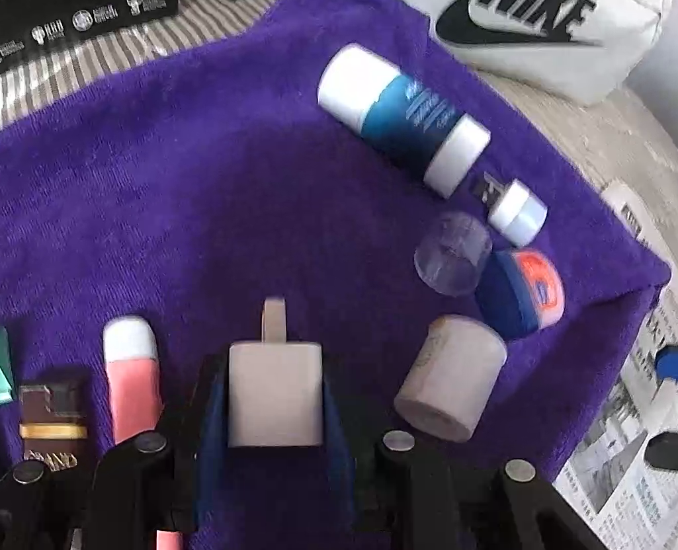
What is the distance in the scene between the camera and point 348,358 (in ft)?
0.457

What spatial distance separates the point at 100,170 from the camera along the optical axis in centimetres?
14.2

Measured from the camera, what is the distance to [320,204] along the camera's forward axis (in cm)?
16.4

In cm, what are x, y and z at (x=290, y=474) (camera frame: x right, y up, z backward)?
(-1.4, -6.4, -11.8)

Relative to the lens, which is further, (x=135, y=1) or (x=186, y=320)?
(x=135, y=1)

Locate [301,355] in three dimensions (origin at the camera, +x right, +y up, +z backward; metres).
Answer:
(-0.010, -0.022, -0.111)

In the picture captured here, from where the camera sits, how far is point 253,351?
10.9 centimetres

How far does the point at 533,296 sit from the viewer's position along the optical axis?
5.75 inches

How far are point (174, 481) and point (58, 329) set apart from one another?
83 mm

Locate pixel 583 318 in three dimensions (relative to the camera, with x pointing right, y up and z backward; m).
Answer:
(0.118, -0.021, -0.168)

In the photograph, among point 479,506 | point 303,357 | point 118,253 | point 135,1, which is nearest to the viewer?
point 479,506

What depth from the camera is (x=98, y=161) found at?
0.140m

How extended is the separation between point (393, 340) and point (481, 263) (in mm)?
43

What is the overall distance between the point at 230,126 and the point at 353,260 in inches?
3.21

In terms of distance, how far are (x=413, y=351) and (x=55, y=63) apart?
25.1 centimetres

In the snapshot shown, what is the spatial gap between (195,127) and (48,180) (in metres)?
0.068

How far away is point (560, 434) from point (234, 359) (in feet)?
0.359

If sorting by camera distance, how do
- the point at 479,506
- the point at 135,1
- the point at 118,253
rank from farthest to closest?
the point at 135,1 > the point at 118,253 > the point at 479,506

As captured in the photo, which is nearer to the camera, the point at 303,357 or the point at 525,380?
the point at 303,357

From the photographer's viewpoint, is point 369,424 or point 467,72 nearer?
point 369,424

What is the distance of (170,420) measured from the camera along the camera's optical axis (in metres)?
0.084

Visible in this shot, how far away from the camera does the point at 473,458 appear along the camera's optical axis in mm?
134

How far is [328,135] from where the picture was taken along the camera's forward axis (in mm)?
181
